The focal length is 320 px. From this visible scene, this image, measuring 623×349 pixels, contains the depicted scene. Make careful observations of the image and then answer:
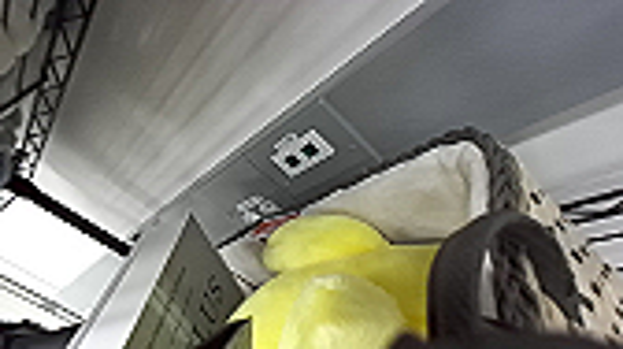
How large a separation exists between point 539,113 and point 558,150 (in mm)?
87

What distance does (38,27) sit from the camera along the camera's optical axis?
0.919 ft

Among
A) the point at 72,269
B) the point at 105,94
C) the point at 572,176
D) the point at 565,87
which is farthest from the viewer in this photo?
the point at 72,269

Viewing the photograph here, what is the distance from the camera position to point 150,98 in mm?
414

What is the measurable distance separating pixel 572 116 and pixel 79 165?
2.318ft

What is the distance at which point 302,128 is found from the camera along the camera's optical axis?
1.026 ft

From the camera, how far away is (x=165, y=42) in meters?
0.348

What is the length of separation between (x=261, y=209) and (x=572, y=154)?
1.114ft

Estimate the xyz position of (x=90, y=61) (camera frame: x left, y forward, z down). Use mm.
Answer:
(264, 401, -145)

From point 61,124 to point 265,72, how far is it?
1.285ft

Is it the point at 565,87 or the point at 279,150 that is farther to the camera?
the point at 279,150

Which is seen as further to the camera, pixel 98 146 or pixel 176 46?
pixel 98 146

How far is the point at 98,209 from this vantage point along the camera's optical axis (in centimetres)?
67.6

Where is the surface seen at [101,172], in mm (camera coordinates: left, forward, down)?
(358, 575, -9)

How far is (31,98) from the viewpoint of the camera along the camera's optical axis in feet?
1.275

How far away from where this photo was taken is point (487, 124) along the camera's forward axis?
262mm

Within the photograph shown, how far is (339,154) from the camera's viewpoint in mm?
322

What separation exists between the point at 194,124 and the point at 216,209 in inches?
5.09

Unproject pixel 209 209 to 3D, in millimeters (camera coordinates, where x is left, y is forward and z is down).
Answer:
(140, 486, 49)

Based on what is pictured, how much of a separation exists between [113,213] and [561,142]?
740 mm

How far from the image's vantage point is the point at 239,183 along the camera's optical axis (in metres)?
0.407

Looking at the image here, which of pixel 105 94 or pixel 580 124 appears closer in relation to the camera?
pixel 580 124

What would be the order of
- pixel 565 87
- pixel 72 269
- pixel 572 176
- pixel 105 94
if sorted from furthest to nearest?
pixel 72 269 > pixel 105 94 > pixel 572 176 > pixel 565 87
